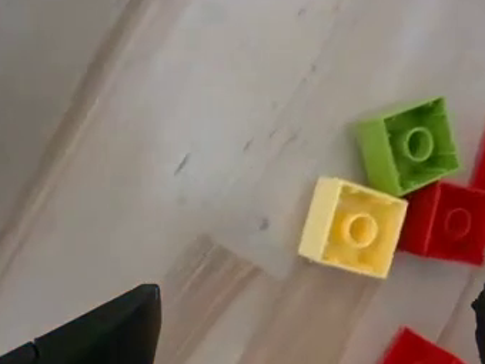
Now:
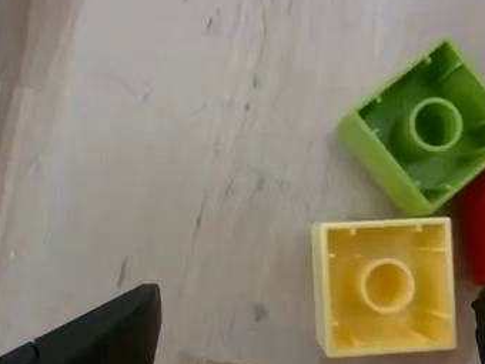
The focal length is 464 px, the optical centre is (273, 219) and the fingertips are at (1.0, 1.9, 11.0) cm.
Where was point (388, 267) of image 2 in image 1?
[365, 219]
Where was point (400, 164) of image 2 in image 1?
[392, 160]
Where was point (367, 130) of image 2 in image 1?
[384, 133]
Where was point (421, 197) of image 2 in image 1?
[397, 184]
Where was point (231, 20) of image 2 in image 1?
[313, 18]
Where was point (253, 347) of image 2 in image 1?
[251, 246]
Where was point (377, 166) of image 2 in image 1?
[374, 155]
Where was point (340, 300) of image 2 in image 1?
[331, 230]
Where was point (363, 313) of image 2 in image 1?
[340, 242]
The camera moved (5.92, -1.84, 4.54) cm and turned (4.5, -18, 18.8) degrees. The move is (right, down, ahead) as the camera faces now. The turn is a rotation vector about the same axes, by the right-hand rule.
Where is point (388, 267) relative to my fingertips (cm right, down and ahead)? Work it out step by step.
In image 1: (365, 219)
Lens distortion: small
Without the rotation = (365, 219) rotated by (-4.5, 18, -18.8) degrees = (530, 198)
Shift in x = 530 - 388 = 142 px
Pixels from centre = 530 - 273 = 257 px
Depth = (focal length · move right - pixels from centre · move ahead) / shift = (464 · 5.92 - 257 · 4.54) / 142 = (2746.88 - 1166.78) / 142 = 1580.1 / 142 = 11.1 cm
Right of the camera = (x - centre x) · depth / focal length = (388 - 273) · 11.1 / 464 = 2.8 cm
Down from the camera = (y - centre y) · depth / focal length = (267 - 219) · 11.1 / 464 = 1.1 cm
From the fingertips = (right, down, depth) - fingertips = (2.8, 1.1, 11.1) - (1.0, 1.9, 11.0) = (1.8, -0.8, 0.1) cm
If I closed now, would that point be between the fingertips? yes
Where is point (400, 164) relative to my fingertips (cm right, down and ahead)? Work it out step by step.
In image 1: (392, 160)
Lens distortion: small
Without the rotation = (392, 160) rotated by (-4.5, 18, -18.8) degrees = (538, 126)
Shift in x = 538 - 400 = 138 px
Pixels from centre = 538 - 273 = 265 px
Depth = (focal length · move right - pixels from centre · move ahead) / shift = (464 · 5.92 - 265 · 4.54) / 138 = (2746.88 - 1203.1) / 138 = 1543.78 / 138 = 11.2 cm
Right of the camera = (x - centre x) · depth / focal length = (400 - 273) · 11.2 / 464 = 3.1 cm
Down from the camera = (y - centre y) · depth / focal length = (164 - 219) · 11.2 / 464 = -1.3 cm
From the fingertips = (right, down, depth) - fingertips = (3.1, -1.3, 11.2) - (1.0, 1.9, 11.0) = (2.1, -3.2, 0.2) cm
If I closed now, would that point be between the fingertips? no
